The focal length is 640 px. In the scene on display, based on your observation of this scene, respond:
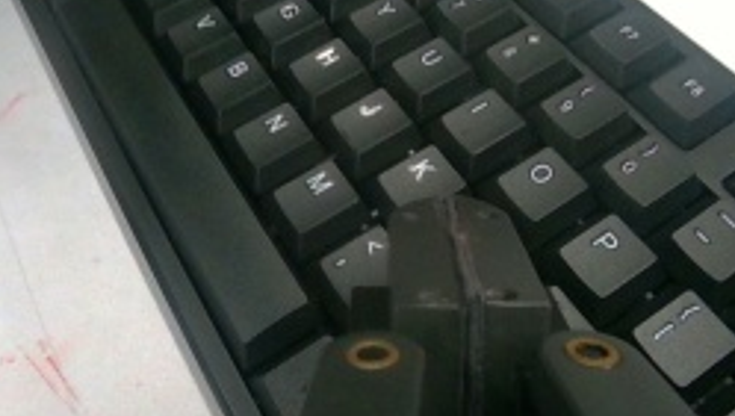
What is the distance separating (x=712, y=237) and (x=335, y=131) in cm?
7.7

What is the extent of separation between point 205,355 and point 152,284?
3.2 cm

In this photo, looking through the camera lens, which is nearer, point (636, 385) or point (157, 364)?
point (636, 385)

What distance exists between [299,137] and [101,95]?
52mm

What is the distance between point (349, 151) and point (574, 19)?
62mm

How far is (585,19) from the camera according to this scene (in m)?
0.148

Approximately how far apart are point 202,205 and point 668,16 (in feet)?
0.442

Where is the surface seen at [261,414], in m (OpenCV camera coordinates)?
(-0.018, 0.035, 0.110)

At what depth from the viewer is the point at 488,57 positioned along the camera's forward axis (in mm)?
143

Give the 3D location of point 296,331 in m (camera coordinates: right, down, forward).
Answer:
(-0.013, 0.023, 0.119)

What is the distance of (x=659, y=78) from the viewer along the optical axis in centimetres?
13.4

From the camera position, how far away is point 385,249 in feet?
0.399

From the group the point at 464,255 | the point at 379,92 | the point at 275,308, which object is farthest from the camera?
the point at 379,92

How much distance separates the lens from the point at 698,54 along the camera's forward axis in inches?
5.54

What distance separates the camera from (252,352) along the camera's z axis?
11.6 cm

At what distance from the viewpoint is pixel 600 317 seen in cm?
11.3

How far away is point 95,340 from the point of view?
139 mm

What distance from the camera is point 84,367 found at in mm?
136

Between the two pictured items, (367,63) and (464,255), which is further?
(367,63)

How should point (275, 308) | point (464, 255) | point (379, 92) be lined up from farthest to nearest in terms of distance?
point (379, 92) > point (275, 308) > point (464, 255)

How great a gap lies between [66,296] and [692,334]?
0.128 meters

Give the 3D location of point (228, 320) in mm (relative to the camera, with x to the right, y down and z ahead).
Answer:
(-26, 21, 120)

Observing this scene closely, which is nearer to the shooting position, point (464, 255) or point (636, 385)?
point (636, 385)
